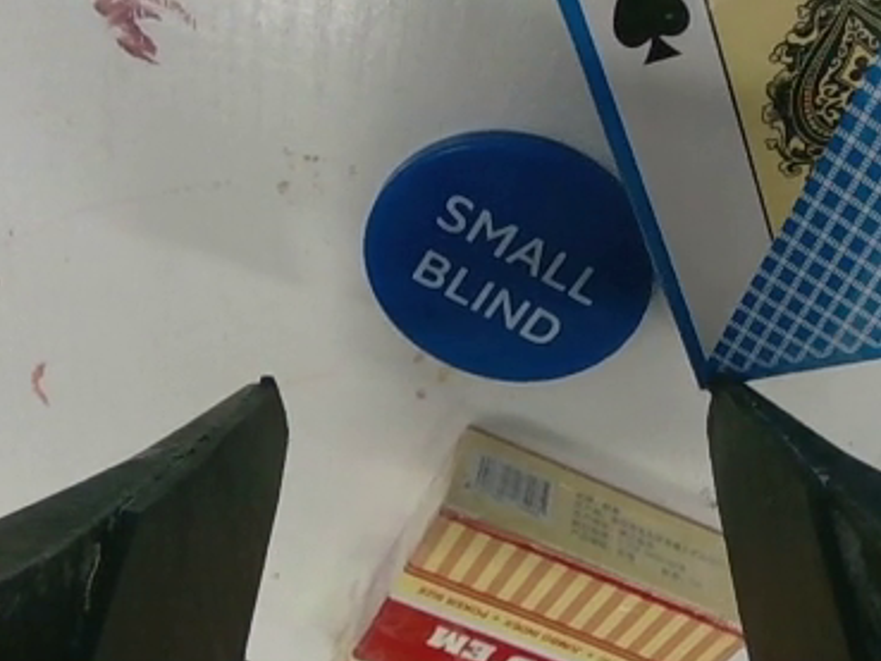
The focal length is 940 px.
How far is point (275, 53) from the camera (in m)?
0.143
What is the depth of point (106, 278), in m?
0.175
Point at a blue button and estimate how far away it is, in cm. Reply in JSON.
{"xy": [504, 246], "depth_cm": 15.4}
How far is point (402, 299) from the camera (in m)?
0.163
